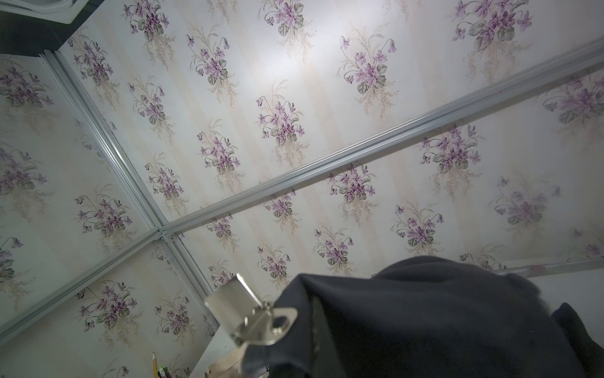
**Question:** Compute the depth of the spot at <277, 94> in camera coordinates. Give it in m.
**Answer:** It's 0.523 m away.

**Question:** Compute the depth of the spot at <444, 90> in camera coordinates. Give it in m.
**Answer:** It's 0.435 m away.

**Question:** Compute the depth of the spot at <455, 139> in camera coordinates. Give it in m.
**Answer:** It's 0.462 m away.

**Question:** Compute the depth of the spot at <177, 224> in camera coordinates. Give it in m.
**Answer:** It's 0.693 m away.

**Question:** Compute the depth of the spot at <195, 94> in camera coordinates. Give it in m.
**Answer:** It's 0.566 m away.

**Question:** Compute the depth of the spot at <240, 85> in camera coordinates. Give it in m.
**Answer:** It's 0.535 m away.

